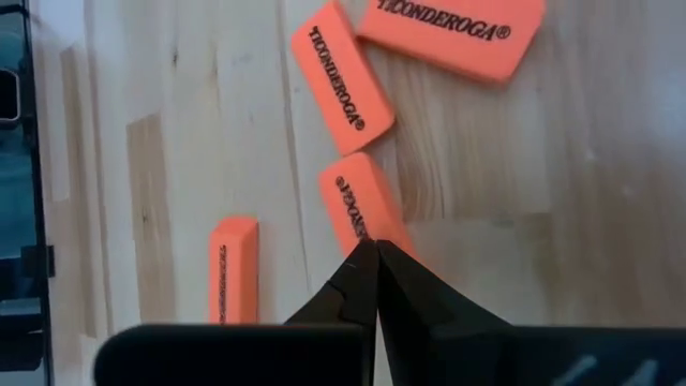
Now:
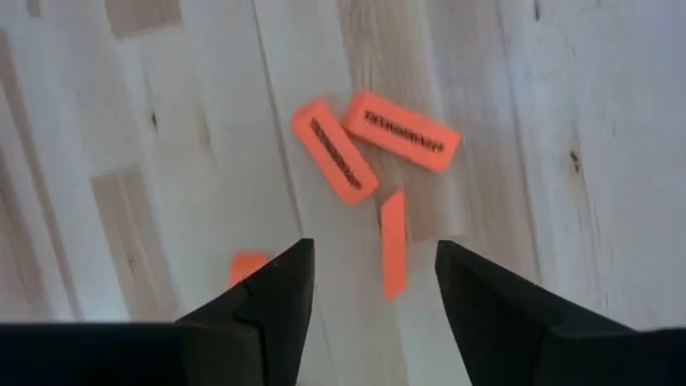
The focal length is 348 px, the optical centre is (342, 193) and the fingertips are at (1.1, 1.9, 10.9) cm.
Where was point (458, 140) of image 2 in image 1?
[542, 16]
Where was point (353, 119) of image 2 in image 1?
[363, 13]
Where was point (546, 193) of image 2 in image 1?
out of view
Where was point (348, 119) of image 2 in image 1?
[362, 19]
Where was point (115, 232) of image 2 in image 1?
[136, 184]
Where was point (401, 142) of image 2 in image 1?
[433, 34]
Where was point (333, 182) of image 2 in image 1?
[328, 119]
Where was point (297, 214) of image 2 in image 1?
[294, 166]
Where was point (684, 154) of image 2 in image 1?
out of view
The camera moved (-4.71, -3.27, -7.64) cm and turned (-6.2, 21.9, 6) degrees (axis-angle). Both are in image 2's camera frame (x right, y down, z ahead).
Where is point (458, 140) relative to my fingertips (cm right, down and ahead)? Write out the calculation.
In image 1: (542, 16)
Lens distortion: small
Without the rotation = (542, 16) rotated by (6.2, -21.9, -6) degrees = (378, -21)
Disparity in y = -21 − 140 = -161 px
Pixels from centre = -21 − 193 = -214 px
Depth = (focal length × move down − pixels from centre × move ahead) / disparity = (348 × (-3.27) − (-214) × (-7.64)) / (-161) = (-1137.96 − 1634.96) / (-161) = -2772.92 / (-161) = 17.2 cm
Right of the camera = (x − centre x) × depth / focal length = (458 − 342) × 17.2 / 348 = 5.7 cm
Down from the camera = (y − centre y) × depth / focal length = (140 − 193) × 17.2 / 348 = -2.6 cm
Offset = (right, down, depth) − fingertips = (5.7, -2.6, 17.2) − (1.1, 1.9, 10.9) = (4.6, -4.5, 6.3) cm
Is that point where the fingertips would close? no
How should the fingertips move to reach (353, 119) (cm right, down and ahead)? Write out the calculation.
In image 1: (363, 13)
Lens distortion: small
Without the rotation = (363, 13) rotated by (6.2, -21.9, -6) degrees = (198, -46)
Disparity in y = -46 − 119 = -165 px
Pixels from centre = -46 − 193 = -239 px
Depth = (focal length × move down − pixels from centre × move ahead) / disparity = (348 × (-3.27) − (-239) × (-7.64)) / (-165) = (-1137.96 − 1825.96) / (-165) = -2963.92 / (-165) = 18.0 cm
Right of the camera = (x − centre x) × depth / focal length = (353 − 342) × 18.0 / 348 = 0.6 cm
Down from the camera = (y − centre y) × depth / focal length = (119 − 193) × 18.0 / 348 = -3.8 cm
Offset = (right, down, depth) − fingertips = (0.6, -3.8, 18.0) − (1.1, 1.9, 10.9) = (-0.5, -5.7, 7.1) cm
Is that point where the fingertips would close? no
